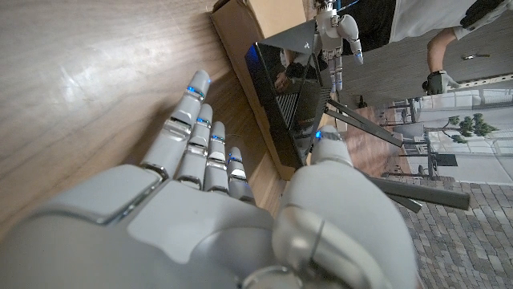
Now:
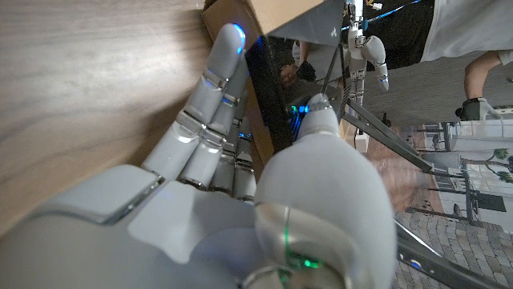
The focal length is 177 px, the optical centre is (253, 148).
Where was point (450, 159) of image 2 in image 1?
[415, 129]
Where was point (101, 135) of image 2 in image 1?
[158, 109]
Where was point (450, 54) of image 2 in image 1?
[413, 34]
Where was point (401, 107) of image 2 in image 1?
[375, 89]
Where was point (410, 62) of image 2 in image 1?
[380, 43]
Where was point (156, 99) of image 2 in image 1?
[187, 84]
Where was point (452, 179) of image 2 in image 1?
[417, 145]
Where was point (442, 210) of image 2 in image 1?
[410, 171]
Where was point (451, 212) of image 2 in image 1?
[417, 172]
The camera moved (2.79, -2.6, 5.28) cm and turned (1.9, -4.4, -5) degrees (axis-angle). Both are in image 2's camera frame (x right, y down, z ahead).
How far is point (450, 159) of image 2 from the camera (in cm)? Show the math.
Same point in image 1: (415, 129)
Lens distortion: small
With the camera's turn undone = (415, 129) rotated by (-1.9, 4.4, 5) degrees = (442, 150)
Shift in y = 150 - 159 = -9 px, too small to triangulate
Depth ≈ 70.1 cm
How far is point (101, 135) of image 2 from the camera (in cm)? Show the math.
Same point in image 1: (158, 109)
Lens distortion: small
With the camera's turn undone = (158, 109) rotated by (-1.9, 4.4, 5) degrees = (179, 109)
Shift in x = 179 - 101 = 78 px
Pixels from centre = 179 - 253 = -74 px
Depth = (focal length * move right - pixels from centre * move ahead) / shift = (177 * 2.79 - (-74) * 5.28) / 78 = (493.83 - (-390.72)) / 78 = 884.55 / 78 = 11.3 cm
